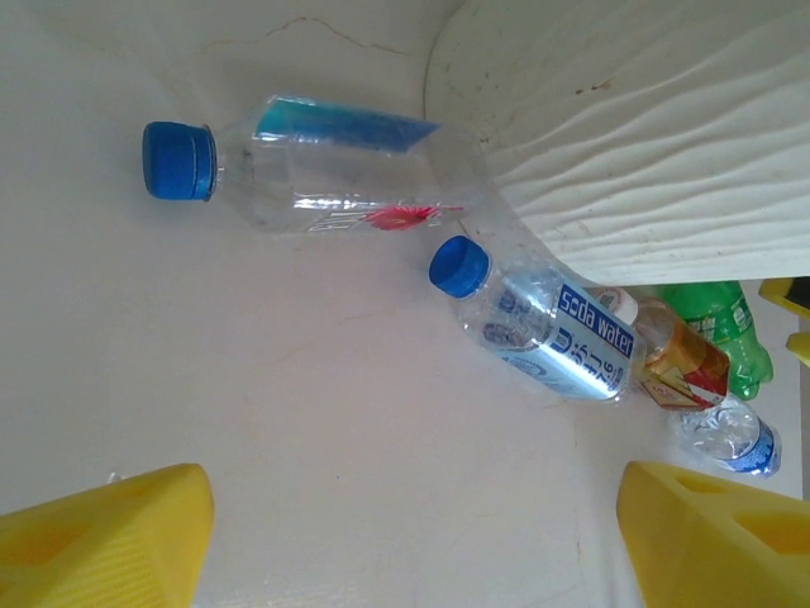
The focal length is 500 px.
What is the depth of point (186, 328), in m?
0.222
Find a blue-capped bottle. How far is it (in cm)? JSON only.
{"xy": [522, 307], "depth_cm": 27.8}
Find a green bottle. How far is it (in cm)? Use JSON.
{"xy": [715, 310], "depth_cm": 40.6}
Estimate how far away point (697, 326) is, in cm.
41.5
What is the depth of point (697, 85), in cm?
17.9
